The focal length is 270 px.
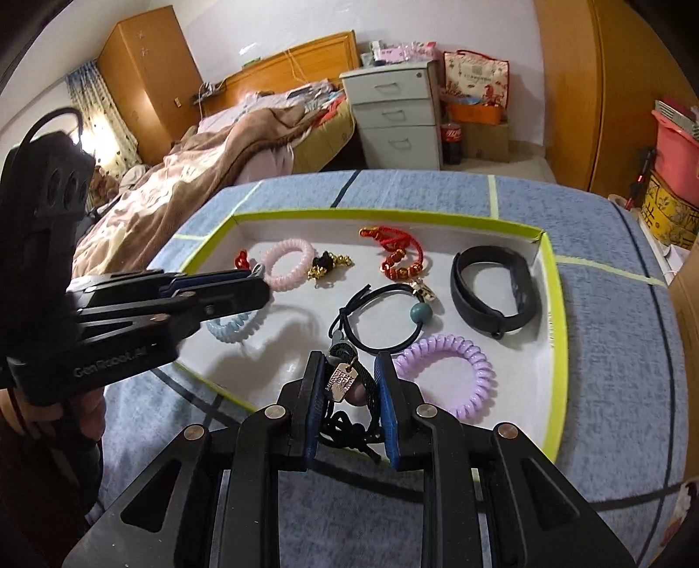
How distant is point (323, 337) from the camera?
17.0 cm

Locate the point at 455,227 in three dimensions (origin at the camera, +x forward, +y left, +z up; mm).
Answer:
(171, -74, 45)

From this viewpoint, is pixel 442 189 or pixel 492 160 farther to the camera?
pixel 492 160

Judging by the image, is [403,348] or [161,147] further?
[161,147]

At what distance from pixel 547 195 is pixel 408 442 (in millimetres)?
267

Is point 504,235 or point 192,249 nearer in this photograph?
point 504,235

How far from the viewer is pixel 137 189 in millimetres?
1142

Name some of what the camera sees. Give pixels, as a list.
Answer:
- black cord bracelet (346, 422)

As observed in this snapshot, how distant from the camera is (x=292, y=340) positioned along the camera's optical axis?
6.85 inches

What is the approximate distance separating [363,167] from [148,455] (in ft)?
5.059

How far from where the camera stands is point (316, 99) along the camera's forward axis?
116.2cm

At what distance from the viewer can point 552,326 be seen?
0.365ft

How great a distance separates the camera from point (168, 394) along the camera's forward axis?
0.553 ft

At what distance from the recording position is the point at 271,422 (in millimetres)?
72

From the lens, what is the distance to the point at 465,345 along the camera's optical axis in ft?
0.441

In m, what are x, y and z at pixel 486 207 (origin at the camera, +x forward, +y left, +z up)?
(0.208, -0.124, 0.077)

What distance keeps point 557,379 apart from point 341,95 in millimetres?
1538

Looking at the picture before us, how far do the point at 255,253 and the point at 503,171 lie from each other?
1.392 meters
